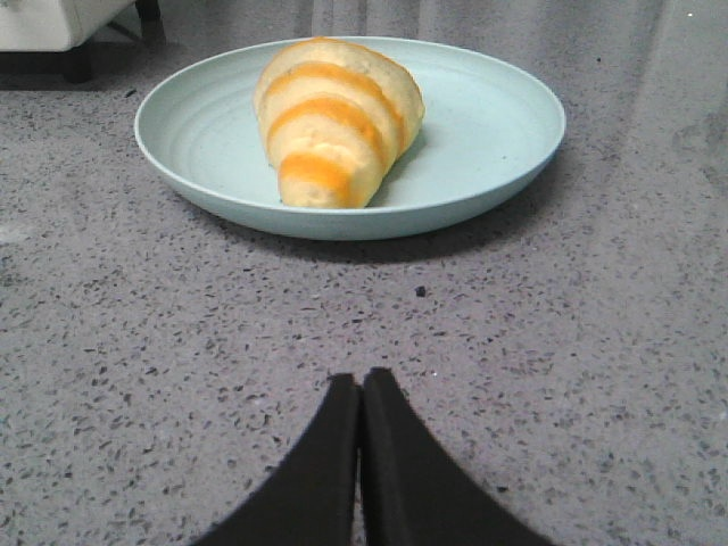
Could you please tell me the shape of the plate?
Round, with a raised rim

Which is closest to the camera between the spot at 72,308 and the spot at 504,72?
The spot at 72,308

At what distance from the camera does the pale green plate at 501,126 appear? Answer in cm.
29.5 cm

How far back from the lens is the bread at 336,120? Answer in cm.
23.0 cm

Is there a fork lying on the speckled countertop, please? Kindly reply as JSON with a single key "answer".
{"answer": "no"}

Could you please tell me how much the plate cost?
Can't tell from the photo

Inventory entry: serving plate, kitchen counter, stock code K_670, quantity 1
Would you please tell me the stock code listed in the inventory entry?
K_670

